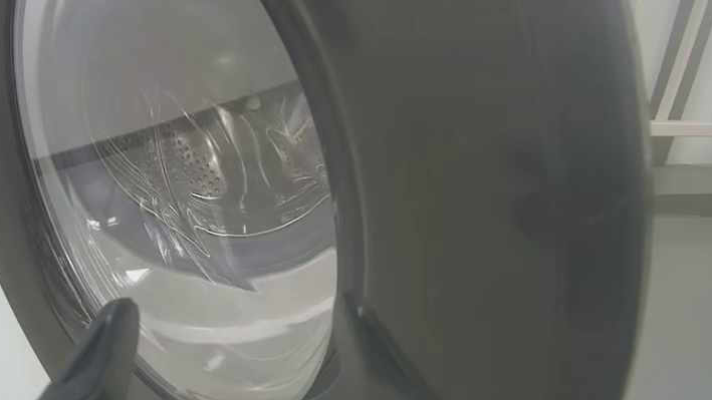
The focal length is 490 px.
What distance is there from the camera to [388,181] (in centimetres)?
13.4

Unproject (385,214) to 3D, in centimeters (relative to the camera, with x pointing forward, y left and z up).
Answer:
(13.9, -0.7, -0.4)

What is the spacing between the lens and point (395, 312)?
0.143 m

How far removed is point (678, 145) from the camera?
161.0 centimetres

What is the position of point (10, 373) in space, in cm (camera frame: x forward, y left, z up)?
(47.4, 37.2, -19.0)

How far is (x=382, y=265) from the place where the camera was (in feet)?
0.470

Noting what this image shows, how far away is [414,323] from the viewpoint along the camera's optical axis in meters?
0.140

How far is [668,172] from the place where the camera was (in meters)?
1.621

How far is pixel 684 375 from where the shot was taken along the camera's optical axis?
35.24 inches

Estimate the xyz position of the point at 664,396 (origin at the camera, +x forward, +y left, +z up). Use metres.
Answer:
(0.844, -0.457, -0.298)

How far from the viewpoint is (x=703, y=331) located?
1014mm

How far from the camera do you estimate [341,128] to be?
136 millimetres
